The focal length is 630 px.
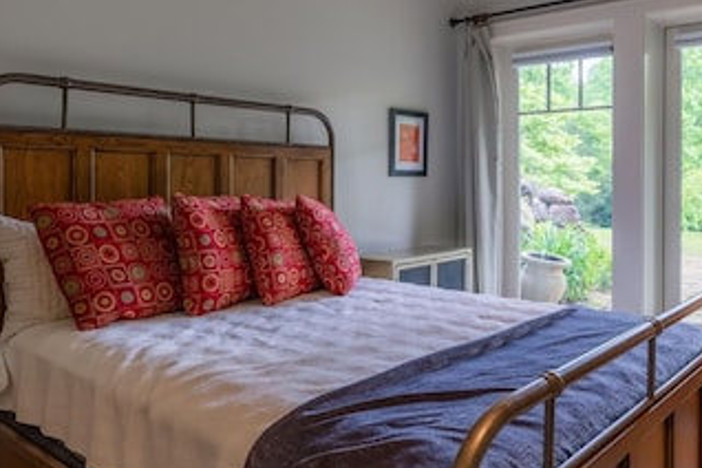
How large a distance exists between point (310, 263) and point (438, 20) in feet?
8.23

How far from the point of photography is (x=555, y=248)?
4.46 m

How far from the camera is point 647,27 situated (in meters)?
3.64

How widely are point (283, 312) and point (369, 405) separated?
113cm

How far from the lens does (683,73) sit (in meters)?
3.70

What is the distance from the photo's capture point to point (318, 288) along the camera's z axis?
294 cm

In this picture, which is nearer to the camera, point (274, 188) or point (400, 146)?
point (274, 188)

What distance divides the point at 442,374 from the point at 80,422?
1.08m

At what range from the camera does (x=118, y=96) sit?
312 centimetres

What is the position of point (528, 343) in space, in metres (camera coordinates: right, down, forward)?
(0.57, 0.35, 1.96)

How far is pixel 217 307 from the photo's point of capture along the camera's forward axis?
2604 mm

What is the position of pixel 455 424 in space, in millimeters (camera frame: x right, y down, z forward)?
(223, 393, 1306)

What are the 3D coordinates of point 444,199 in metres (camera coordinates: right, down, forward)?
(0.72, -0.26, 4.69)

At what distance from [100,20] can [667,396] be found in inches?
110

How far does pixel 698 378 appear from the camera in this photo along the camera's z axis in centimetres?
186

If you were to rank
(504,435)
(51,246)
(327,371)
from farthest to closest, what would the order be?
1. (51,246)
2. (327,371)
3. (504,435)

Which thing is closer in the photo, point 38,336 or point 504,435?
point 504,435

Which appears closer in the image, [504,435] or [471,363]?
[504,435]

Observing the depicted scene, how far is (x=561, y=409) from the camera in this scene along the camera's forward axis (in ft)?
4.64

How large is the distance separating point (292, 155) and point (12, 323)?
1567 mm

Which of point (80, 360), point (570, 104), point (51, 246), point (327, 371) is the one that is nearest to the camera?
point (327, 371)

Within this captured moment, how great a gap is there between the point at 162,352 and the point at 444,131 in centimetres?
314

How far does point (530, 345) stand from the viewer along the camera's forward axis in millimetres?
1930
